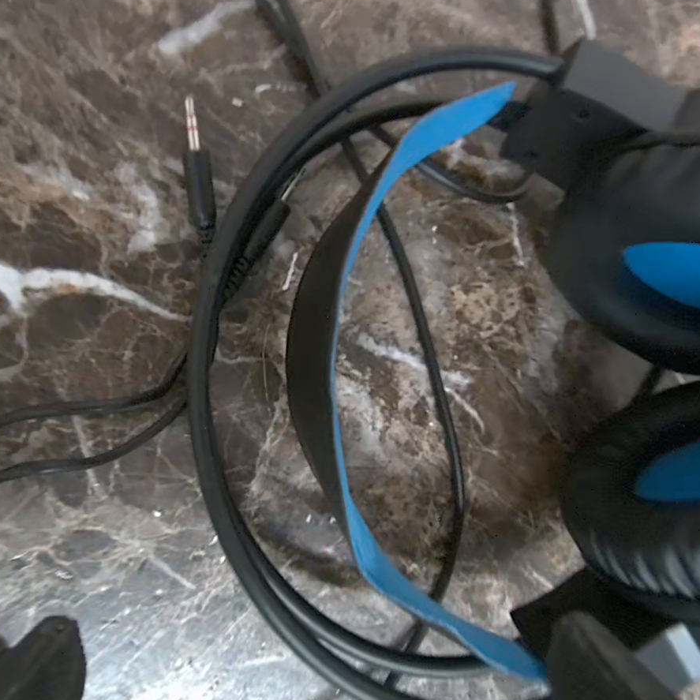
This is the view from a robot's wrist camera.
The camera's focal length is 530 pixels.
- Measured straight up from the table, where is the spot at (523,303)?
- about 0.000 m
